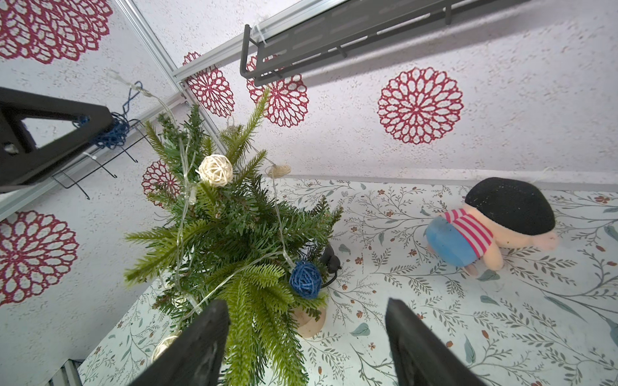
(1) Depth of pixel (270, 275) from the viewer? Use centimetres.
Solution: 19.0 centimetres
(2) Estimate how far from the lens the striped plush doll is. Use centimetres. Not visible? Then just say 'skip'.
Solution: 35.2 centimetres
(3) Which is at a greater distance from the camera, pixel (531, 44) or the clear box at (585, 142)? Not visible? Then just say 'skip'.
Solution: skip
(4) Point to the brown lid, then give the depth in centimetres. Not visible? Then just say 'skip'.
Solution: skip
